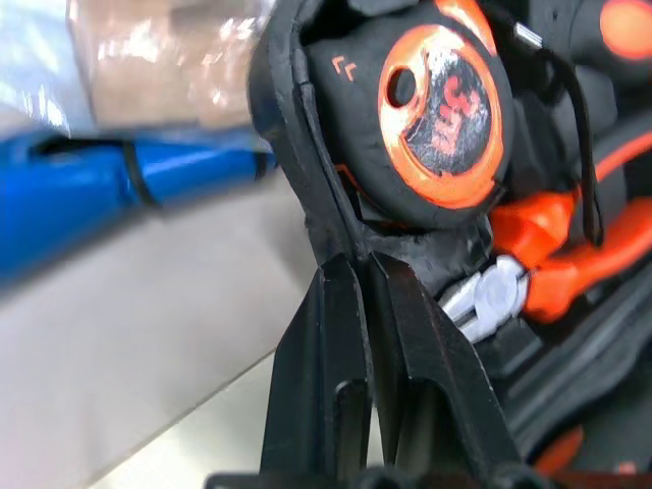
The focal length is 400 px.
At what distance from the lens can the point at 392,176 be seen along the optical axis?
99 mm

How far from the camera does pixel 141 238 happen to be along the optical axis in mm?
244

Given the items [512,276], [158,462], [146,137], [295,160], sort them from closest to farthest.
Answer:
[295,160] < [512,276] < [158,462] < [146,137]

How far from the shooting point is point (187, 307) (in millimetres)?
208

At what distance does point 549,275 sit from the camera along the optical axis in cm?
13.8

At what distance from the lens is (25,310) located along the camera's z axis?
0.710 ft

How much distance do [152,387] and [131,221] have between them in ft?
0.380

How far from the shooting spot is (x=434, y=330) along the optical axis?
0.068 meters

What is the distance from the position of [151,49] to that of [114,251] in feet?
0.383

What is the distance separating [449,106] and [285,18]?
0.163ft

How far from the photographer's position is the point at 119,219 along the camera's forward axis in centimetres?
25.3

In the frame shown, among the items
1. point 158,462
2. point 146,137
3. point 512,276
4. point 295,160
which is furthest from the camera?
point 146,137

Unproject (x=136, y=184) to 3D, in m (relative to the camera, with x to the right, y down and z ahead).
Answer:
(-0.098, -0.032, 0.209)

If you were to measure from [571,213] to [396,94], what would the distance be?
8.6cm

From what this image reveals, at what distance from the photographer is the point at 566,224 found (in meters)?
0.139

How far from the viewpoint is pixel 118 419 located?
0.568ft

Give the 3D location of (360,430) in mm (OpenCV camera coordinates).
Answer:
(6, 28, 61)

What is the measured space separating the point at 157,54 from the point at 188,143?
44 millimetres

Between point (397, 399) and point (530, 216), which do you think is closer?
point (397, 399)

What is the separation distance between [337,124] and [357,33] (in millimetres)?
22

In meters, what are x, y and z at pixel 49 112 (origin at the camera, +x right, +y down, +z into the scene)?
(-0.138, -0.067, 0.199)

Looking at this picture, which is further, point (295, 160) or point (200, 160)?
point (200, 160)

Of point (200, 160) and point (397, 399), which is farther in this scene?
point (200, 160)
